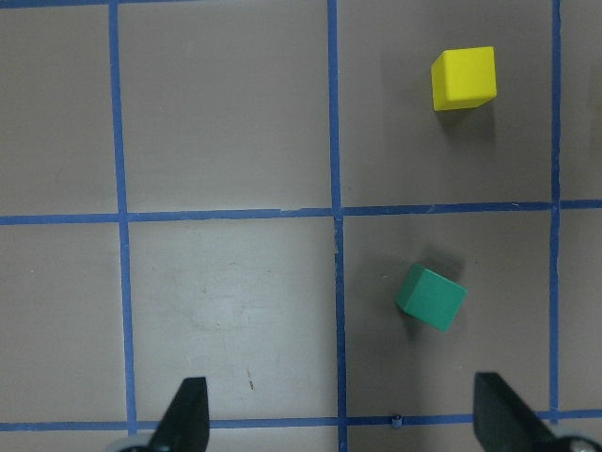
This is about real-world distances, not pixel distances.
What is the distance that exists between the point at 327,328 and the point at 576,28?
1.403 ft

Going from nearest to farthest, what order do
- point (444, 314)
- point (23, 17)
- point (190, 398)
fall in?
point (190, 398)
point (444, 314)
point (23, 17)

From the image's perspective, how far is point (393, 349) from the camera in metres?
0.492

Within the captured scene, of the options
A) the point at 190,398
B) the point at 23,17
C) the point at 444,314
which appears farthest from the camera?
the point at 23,17

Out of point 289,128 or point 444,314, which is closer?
point 444,314

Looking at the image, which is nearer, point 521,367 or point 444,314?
point 444,314

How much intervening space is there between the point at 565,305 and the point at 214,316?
396 millimetres

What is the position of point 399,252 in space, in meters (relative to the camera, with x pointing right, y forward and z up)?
(0.105, 0.486, -0.031)

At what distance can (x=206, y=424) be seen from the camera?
144 mm

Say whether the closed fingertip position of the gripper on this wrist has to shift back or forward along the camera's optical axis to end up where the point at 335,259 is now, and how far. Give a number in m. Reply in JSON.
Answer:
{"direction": "forward", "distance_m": 0.326}

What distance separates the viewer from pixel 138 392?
494 mm

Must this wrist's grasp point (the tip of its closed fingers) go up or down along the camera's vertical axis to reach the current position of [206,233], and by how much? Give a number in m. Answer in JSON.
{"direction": "up", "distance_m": 0.050}

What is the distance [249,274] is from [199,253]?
0.197 ft

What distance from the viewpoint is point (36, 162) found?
480mm

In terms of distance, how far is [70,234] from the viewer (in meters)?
0.484

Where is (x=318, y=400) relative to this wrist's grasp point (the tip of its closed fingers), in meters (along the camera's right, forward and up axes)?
(0.003, 0.335, -0.141)

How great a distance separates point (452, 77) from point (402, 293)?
0.226m

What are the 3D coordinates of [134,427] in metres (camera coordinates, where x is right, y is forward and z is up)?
(-0.195, 0.496, -0.231)

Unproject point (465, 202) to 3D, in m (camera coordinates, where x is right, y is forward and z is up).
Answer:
(0.178, 0.484, 0.025)

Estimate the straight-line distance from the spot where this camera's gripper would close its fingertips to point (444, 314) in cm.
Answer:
30.2

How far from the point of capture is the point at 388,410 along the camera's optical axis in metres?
0.496

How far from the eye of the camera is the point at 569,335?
49.2 centimetres

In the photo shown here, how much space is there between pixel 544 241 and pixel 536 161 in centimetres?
9.0

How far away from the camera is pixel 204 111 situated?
0.477 meters

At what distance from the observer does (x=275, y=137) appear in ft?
1.570

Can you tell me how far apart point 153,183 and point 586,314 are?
0.508m

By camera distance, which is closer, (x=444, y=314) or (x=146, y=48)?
(x=444, y=314)
